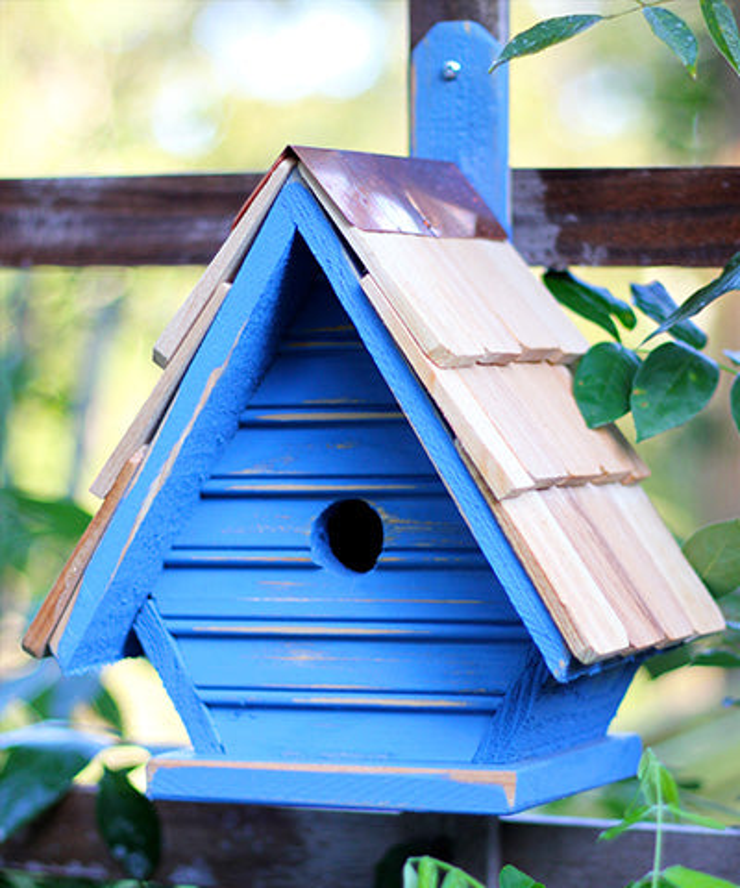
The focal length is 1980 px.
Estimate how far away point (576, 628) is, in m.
0.674
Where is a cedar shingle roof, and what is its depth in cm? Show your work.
Location: (476, 393)
Opposite edges: (254, 198), (720, 626)
Apparent size = √((720 − 254)² + (626 − 198)²) = 633 px
True size ≈ 23.7 cm
Distance from the camera = focal length × true size ÷ apparent size = 1980 × 23.7 ÷ 633 = 74.1 cm
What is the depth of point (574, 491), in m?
0.748
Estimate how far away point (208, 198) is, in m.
0.932
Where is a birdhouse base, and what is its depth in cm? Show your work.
Location: (396, 779)
Opposite edges: (148, 783), (633, 772)
Apparent size = √((633 − 148)² + (783 − 772)²) = 485 px
True size ≈ 18.2 cm
Distance from the camera = focal length × true size ÷ apparent size = 1980 × 18.2 ÷ 485 = 74.3 cm
